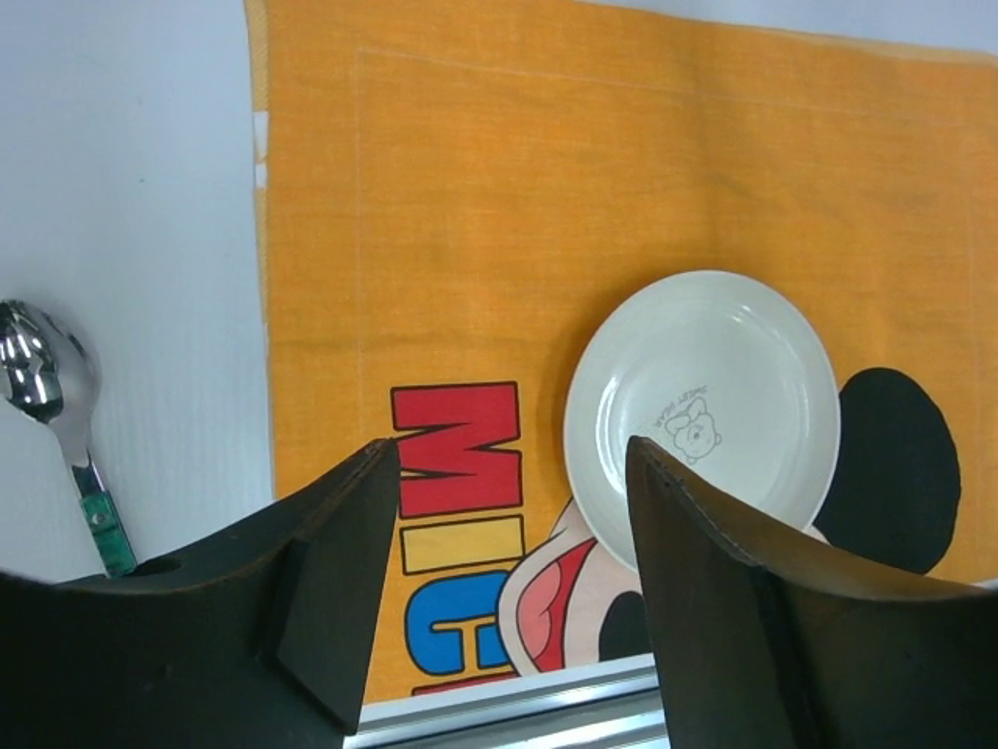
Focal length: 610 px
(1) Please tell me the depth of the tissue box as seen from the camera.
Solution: I don't see a tissue box.
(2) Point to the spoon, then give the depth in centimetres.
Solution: 44,362, 27.9 centimetres
